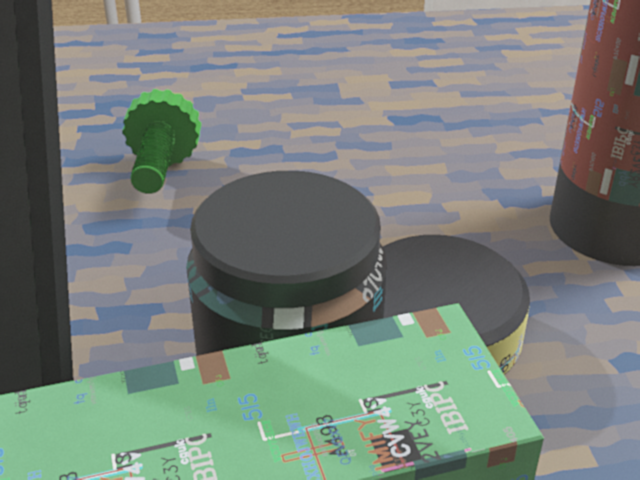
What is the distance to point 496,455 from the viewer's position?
26.2 centimetres

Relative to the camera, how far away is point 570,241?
0.502m

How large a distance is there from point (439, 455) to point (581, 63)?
27.3 cm

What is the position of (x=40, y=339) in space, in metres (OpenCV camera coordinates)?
(-0.110, 0.039, 0.349)

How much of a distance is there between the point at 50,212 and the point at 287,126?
0.309 m

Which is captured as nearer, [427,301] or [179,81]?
[427,301]

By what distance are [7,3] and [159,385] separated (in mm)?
135

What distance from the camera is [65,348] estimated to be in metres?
0.352

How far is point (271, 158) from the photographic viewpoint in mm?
580

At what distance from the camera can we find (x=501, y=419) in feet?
0.881

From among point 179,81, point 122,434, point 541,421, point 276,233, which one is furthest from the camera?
point 179,81

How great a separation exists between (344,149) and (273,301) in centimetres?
29.5

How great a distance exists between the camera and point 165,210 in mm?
533

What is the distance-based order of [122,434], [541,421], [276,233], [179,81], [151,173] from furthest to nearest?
[179,81] > [151,173] > [541,421] > [276,233] > [122,434]

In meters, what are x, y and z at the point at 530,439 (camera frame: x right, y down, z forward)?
(0.062, 0.059, 0.263)

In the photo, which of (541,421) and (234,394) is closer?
(234,394)

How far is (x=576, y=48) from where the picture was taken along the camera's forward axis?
0.714 m

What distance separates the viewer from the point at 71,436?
263 mm

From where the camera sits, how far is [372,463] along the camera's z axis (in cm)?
25.5

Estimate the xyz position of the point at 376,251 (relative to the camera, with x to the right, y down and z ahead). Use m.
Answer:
(0.021, 0.004, 0.324)

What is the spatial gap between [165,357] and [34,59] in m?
0.180

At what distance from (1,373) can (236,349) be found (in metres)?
0.127
